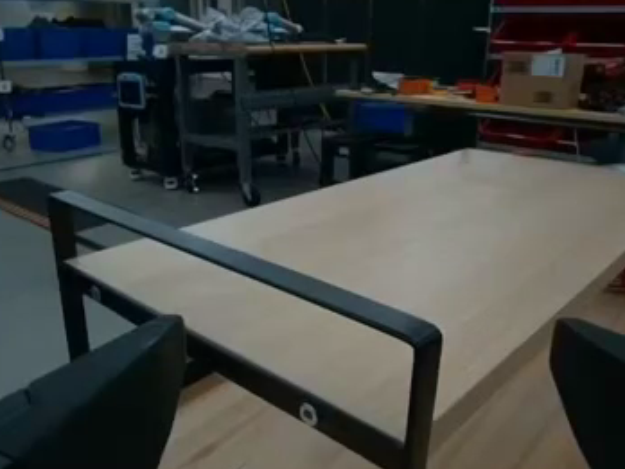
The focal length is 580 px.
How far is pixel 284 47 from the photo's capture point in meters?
3.509

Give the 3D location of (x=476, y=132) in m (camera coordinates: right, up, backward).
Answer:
(0.909, 0.566, -3.211)

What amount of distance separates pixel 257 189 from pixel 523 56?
1.772 meters

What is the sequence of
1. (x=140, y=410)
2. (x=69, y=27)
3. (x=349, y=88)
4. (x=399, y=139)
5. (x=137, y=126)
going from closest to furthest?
(x=140, y=410)
(x=399, y=139)
(x=349, y=88)
(x=137, y=126)
(x=69, y=27)

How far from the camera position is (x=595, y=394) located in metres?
0.092

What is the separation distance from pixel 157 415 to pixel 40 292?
255.0 cm

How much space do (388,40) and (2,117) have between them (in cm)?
286.1

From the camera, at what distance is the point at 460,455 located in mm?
359

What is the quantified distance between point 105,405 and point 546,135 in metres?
3.365

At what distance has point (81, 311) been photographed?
0.946 ft

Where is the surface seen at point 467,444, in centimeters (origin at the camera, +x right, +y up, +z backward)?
(10.0, -13.5, -36.9)

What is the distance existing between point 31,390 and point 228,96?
3.734 meters

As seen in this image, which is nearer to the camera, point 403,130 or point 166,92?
point 403,130

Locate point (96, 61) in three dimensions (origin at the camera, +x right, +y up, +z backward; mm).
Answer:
(-1619, 1290, -4389)

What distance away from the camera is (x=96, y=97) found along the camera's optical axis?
468.5 centimetres

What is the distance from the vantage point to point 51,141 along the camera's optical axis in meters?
4.443

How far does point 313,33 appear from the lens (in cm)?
430.5

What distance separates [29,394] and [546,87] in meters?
2.767

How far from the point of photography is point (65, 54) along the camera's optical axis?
165.28 inches

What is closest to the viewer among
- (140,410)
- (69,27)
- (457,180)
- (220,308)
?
(140,410)

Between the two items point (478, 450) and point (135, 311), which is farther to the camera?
point (478, 450)

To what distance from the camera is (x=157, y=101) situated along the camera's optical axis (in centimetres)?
367.0

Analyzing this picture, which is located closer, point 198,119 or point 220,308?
point 220,308
